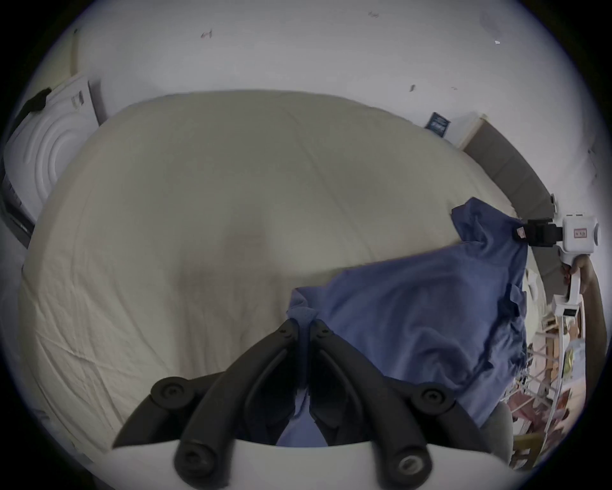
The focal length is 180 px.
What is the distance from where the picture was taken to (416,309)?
0.17 m

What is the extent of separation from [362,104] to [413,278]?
30.76 inches

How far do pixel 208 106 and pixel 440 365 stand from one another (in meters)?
0.70

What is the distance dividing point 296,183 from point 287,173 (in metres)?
0.03

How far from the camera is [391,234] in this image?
9.67 inches

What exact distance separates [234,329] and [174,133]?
403 millimetres

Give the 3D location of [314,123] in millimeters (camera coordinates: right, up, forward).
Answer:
(18, 293, 370)

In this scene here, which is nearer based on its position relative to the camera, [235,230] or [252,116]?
[235,230]

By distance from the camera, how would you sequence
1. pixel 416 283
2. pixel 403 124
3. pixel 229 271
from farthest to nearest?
pixel 403 124 → pixel 416 283 → pixel 229 271

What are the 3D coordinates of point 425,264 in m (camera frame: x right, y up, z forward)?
(0.160, -0.026, 0.210)

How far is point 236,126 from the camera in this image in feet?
1.00

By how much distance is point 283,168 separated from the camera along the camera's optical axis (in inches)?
10.28

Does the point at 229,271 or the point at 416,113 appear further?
the point at 416,113

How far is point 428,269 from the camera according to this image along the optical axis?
20.8cm

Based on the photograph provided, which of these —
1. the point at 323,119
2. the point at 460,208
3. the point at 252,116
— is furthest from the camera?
the point at 323,119

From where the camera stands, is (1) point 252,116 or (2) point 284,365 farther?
(1) point 252,116

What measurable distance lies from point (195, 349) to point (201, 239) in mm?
119

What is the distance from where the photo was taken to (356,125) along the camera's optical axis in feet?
1.38

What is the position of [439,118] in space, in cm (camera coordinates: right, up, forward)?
(79.9, 76.6, 71.0)

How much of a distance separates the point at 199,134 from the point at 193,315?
0.33m

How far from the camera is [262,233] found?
0.20 metres

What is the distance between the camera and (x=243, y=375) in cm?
5.5

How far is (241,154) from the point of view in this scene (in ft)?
0.86
